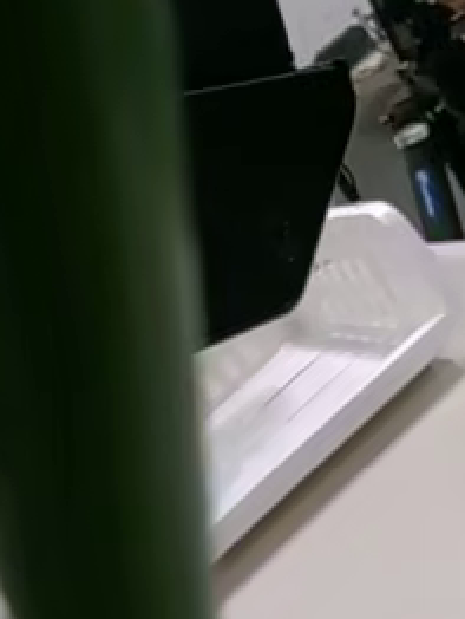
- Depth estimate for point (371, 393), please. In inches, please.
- About 25.0 in.
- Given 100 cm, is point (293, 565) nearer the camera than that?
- Yes.
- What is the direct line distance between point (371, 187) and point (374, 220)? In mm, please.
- About 1887 mm.
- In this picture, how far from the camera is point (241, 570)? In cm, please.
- About 60.7 cm.
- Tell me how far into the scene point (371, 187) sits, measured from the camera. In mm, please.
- About 2531 mm.
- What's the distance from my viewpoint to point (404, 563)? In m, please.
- About 0.506 m.
